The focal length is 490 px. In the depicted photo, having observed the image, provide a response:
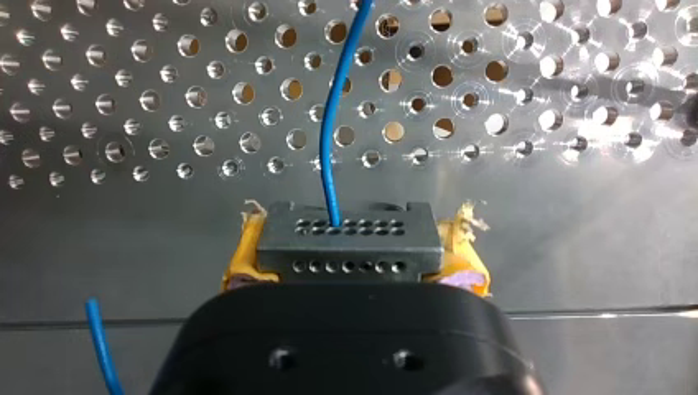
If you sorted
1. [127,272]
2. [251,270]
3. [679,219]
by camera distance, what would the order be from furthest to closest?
[127,272], [679,219], [251,270]

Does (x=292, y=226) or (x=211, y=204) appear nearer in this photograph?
(x=292, y=226)

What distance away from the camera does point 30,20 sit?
20.5 cm

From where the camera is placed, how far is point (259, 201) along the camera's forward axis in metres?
0.212

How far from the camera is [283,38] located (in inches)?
7.70

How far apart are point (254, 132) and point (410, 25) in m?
0.076

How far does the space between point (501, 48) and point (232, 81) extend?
10.6cm

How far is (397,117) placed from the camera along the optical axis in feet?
0.648

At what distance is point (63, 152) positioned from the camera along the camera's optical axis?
0.217 metres

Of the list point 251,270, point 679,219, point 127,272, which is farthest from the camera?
point 127,272

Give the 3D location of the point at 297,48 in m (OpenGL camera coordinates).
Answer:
(-0.020, 0.061, -0.196)

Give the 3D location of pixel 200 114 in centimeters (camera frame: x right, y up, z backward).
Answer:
(-6.2, 3.7, -20.6)

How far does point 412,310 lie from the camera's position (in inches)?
3.19

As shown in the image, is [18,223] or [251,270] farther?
[18,223]

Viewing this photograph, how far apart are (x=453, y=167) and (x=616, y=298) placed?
8.7cm

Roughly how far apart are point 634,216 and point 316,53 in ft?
0.463

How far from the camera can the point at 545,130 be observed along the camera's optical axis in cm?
19.2

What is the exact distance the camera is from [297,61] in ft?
0.646

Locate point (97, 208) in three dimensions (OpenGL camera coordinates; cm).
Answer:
(-11.2, -0.2, -22.1)

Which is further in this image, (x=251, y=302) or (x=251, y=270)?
(x=251, y=270)

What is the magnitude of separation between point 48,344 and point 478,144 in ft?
0.731

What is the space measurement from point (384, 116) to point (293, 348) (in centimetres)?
13.8

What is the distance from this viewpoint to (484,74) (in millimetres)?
190
